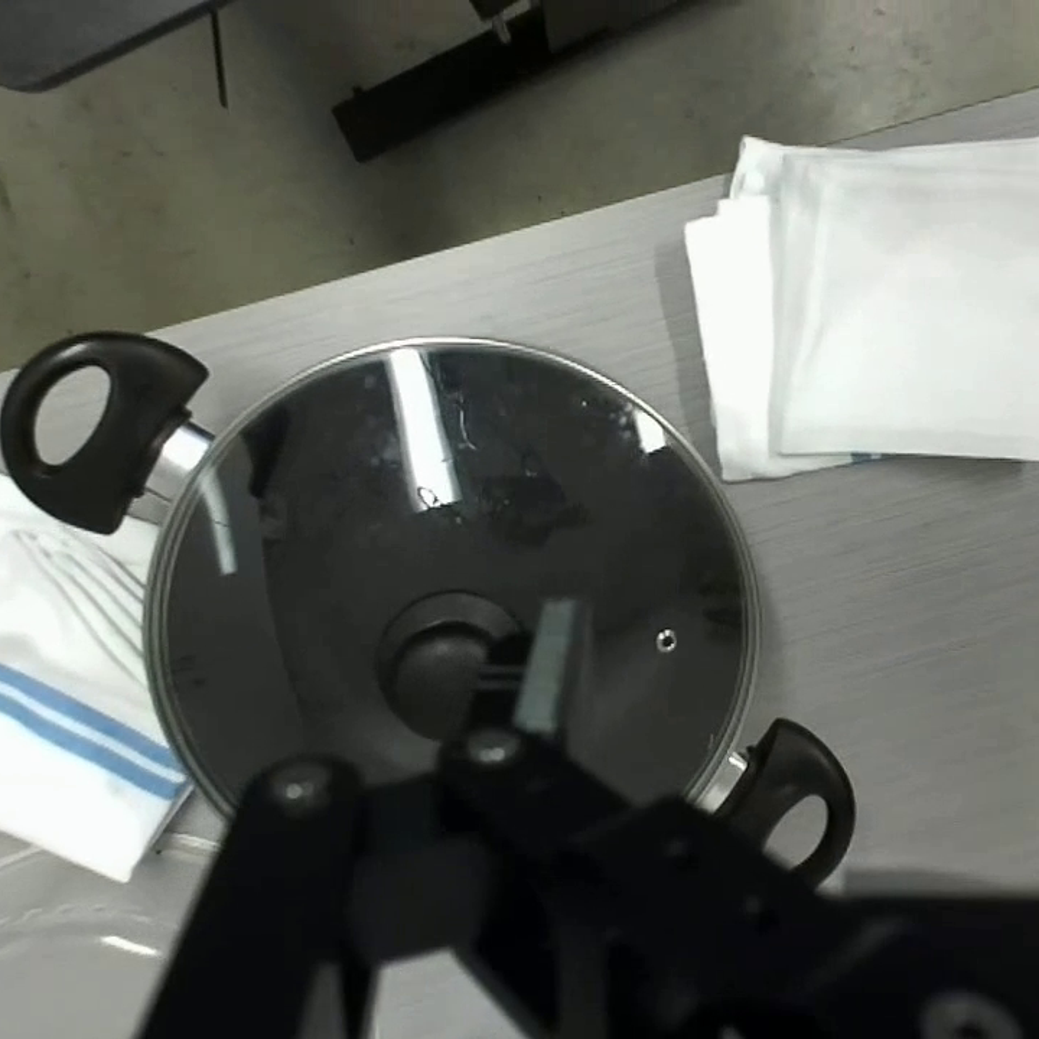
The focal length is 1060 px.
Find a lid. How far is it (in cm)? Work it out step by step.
Location: (449, 485)
Endpoints: (153, 578), (749, 564)
Span in the image = √((749 − 153)² + (578 − 564)²) = 596 px
Actual span ≈ 23.6 cm
Depth = focal length × actual span ÷ span in the image = 1060 × 23.6 ÷ 596 = 42.0 cm
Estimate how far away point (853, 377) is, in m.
0.510
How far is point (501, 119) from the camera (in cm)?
131.5
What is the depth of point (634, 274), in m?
0.504
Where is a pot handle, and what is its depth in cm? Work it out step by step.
Location: (82, 488)
Endpoints: (34, 502), (143, 337)
Span in the image = √((143 − 34)² + (502 − 337)²) = 198 px
Actual span ≈ 7.6 cm
Depth = focal length × actual span ÷ span in the image = 1060 × 7.6 ÷ 198 = 40.7 cm
